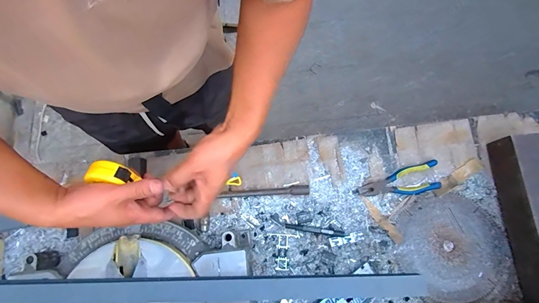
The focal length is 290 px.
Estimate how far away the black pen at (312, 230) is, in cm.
65.1
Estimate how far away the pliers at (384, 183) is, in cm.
67.8
